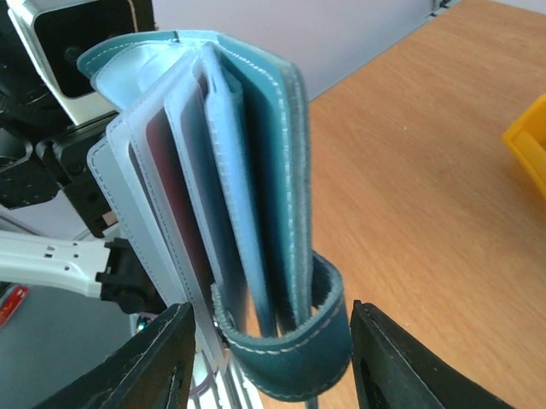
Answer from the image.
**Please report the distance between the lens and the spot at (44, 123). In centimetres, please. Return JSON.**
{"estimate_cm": 22.4}

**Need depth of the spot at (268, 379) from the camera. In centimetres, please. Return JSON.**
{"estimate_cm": 7.8}

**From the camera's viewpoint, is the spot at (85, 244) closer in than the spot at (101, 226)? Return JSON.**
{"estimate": false}

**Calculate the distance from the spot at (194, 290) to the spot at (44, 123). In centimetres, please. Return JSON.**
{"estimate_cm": 19.9}

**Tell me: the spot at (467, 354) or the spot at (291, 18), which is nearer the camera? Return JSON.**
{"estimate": "spot at (467, 354)"}

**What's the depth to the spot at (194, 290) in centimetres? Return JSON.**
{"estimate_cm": 9.6}

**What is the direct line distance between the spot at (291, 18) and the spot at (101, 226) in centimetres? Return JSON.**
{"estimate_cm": 59.1}

